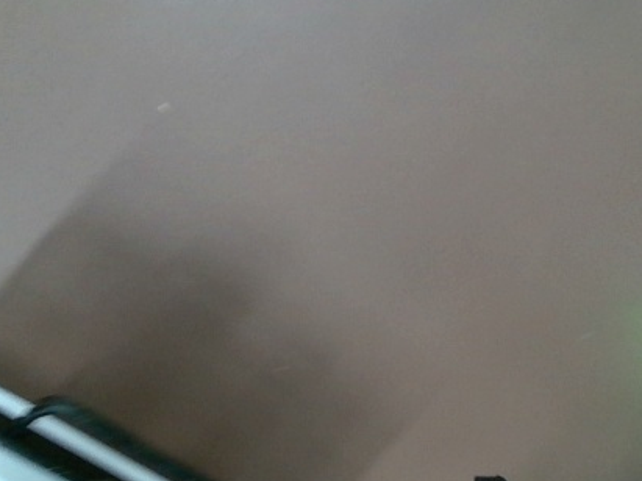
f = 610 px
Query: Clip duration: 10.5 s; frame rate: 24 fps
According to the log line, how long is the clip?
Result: 10.5 seconds
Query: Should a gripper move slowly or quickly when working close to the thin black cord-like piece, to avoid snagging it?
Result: Slowly
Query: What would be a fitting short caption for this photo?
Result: Blurry, mostly bare brownish surface
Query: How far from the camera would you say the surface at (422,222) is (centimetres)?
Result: 51.6 centimeters.
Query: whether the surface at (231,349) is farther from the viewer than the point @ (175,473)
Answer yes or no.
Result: Yes.
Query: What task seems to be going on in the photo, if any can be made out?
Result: No clear task visible
